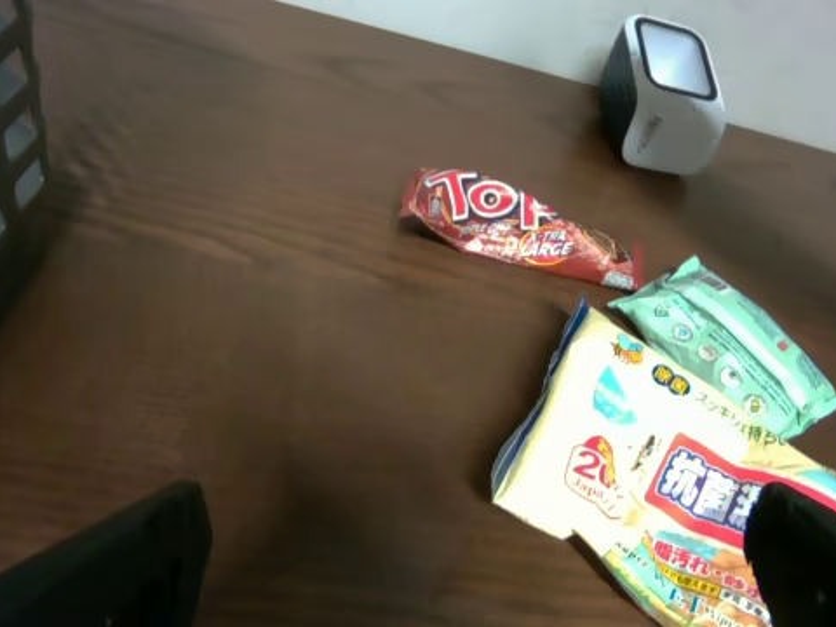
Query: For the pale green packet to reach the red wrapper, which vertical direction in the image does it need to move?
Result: up
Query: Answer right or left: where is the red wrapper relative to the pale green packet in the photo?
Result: left
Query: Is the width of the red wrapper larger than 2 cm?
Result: Yes.
